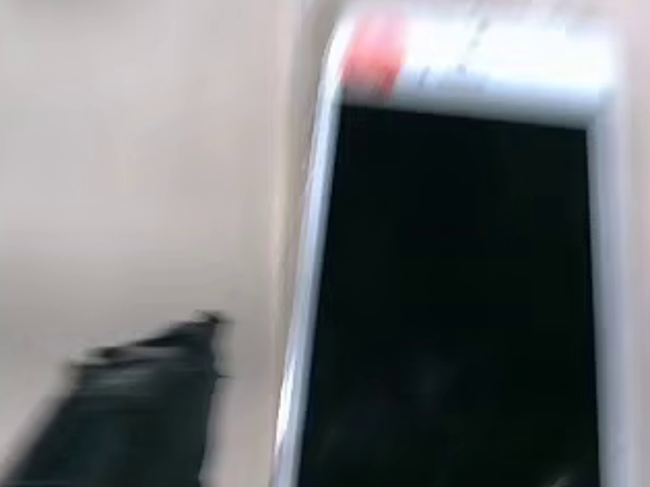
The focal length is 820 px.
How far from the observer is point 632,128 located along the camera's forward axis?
0.548ft

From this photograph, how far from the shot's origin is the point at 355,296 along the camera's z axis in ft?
0.488

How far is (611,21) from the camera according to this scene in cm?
17.7

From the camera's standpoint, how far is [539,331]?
0.482 feet

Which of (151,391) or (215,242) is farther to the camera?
(215,242)

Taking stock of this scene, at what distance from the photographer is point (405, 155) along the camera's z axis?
0.524 feet

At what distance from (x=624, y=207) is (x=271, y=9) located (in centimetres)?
8.4

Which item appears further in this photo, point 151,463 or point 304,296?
point 304,296

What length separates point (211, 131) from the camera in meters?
0.166

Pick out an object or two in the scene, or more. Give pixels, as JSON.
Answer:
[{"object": "phone", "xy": [450, 378]}]

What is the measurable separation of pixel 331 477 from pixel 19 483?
0.257ft

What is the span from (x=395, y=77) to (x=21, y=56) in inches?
2.96

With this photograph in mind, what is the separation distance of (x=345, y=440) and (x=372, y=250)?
3.6cm

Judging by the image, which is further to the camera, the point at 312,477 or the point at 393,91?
the point at 393,91

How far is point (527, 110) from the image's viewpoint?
16.4 centimetres

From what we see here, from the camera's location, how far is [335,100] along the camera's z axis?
6.47 inches

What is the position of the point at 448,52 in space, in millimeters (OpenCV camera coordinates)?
(26, -39, 169)

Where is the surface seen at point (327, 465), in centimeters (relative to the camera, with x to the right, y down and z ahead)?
(0.0, 3.8, 13.7)
